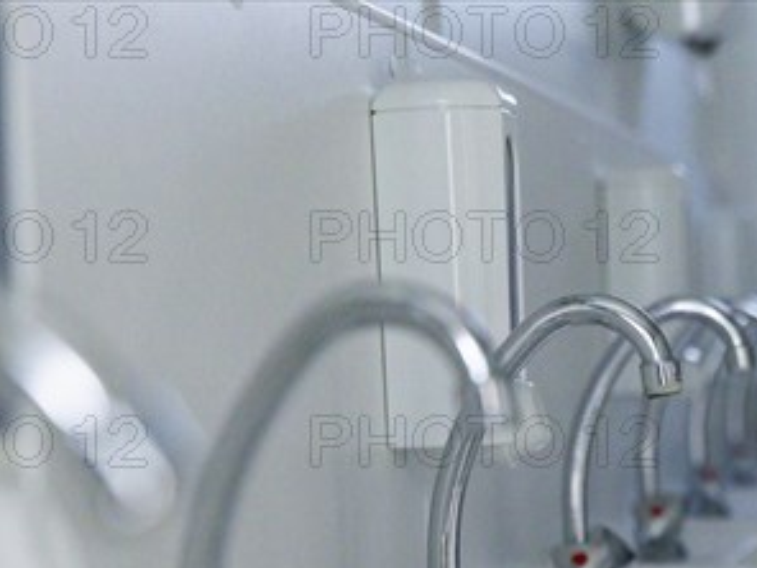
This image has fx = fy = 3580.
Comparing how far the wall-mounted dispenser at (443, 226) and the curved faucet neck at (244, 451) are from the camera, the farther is the wall-mounted dispenser.
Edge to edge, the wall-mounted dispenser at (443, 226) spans 0.09 meters.
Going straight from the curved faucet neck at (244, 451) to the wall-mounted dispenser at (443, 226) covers 0.89 meters.
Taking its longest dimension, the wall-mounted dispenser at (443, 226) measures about 0.23 meters.
